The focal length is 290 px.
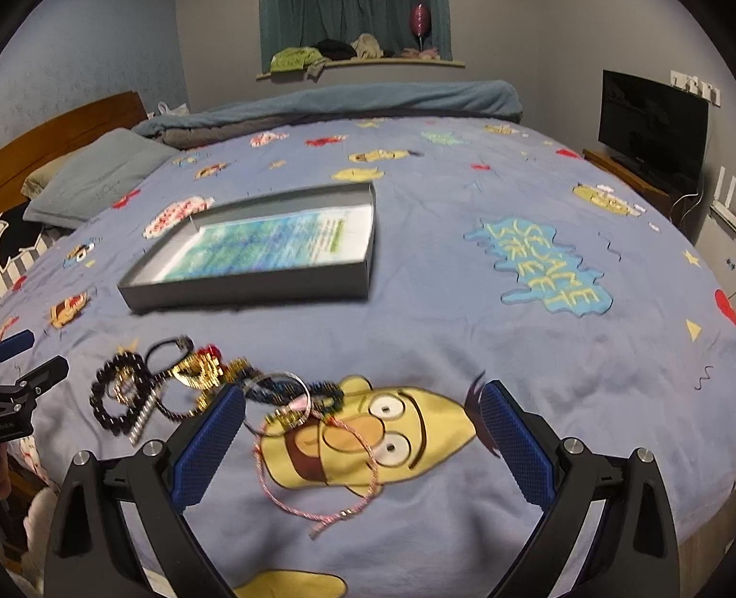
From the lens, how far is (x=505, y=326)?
0.681 feet

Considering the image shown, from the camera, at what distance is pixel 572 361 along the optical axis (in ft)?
0.593

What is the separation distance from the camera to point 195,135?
3.355 feet

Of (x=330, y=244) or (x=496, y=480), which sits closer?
(x=496, y=480)

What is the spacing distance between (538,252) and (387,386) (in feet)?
0.722

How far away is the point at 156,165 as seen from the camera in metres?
0.880

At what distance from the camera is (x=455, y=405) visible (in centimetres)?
17.4

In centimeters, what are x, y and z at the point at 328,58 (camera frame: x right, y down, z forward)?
(-28.8, -186.0, 169.1)

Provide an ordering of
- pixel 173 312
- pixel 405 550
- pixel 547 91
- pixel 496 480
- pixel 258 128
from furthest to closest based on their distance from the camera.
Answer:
1. pixel 547 91
2. pixel 258 128
3. pixel 173 312
4. pixel 496 480
5. pixel 405 550

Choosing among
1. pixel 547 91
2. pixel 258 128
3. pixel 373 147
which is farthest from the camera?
pixel 547 91

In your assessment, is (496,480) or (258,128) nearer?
(496,480)

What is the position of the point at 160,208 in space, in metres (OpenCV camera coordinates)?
(-0.480, -0.214, 0.534)

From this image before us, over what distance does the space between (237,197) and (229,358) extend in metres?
0.398

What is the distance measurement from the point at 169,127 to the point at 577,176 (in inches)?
63.68

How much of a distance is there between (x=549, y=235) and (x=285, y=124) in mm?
1157

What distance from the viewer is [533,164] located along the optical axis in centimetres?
51.5

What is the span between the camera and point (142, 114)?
3.860ft

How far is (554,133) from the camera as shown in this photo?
1640 mm

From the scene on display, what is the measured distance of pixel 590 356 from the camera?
18.2 centimetres

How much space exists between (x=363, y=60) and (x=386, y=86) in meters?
1.161

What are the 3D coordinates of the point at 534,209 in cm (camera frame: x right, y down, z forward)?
(23.3, -12.6, 35.0)

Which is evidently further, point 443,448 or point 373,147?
point 373,147

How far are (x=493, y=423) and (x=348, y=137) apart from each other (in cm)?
86.4
